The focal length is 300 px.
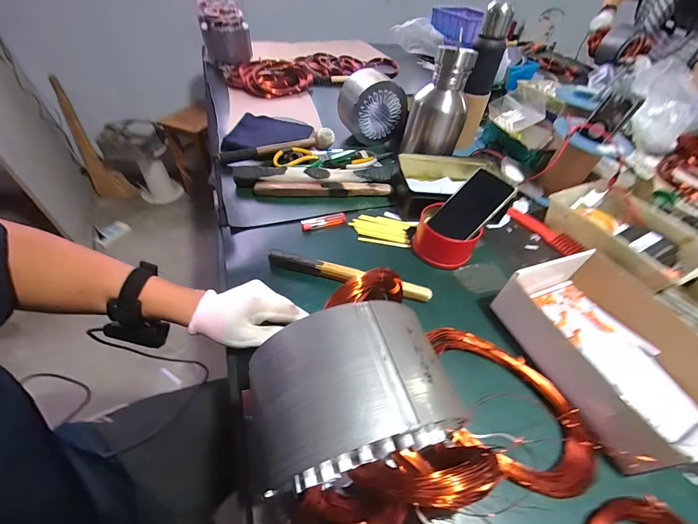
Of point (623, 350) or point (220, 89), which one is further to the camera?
point (220, 89)

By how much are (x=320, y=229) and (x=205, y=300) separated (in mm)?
252

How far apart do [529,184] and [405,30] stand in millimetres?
1202

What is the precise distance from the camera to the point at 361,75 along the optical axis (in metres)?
0.796

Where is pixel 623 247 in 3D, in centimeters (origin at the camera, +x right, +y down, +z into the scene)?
(47.5, -2.6, 52.8)

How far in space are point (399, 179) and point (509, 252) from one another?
267 millimetres

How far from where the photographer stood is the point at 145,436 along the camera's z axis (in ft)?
1.404

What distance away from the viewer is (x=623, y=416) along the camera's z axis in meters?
0.323

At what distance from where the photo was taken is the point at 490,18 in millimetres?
665

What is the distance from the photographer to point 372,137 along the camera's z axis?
2.632ft

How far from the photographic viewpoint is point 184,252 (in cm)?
156.5

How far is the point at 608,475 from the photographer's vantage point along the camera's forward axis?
34.0 cm

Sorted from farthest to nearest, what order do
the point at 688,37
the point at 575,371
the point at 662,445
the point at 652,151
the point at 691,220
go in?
1. the point at 688,37
2. the point at 652,151
3. the point at 691,220
4. the point at 575,371
5. the point at 662,445

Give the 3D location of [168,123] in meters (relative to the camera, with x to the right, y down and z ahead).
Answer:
(-0.912, -0.696, 1.535)

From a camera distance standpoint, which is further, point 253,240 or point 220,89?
point 220,89

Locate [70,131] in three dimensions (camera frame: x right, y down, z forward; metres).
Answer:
(-1.469, -0.685, 1.605)

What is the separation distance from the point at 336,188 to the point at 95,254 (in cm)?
41.2

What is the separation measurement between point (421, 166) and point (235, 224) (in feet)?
1.374

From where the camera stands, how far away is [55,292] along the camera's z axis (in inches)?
13.46

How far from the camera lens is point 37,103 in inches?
56.05

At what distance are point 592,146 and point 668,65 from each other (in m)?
0.634

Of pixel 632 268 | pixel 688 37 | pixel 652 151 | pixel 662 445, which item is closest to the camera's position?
pixel 662 445

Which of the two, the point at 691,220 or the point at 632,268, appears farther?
the point at 691,220
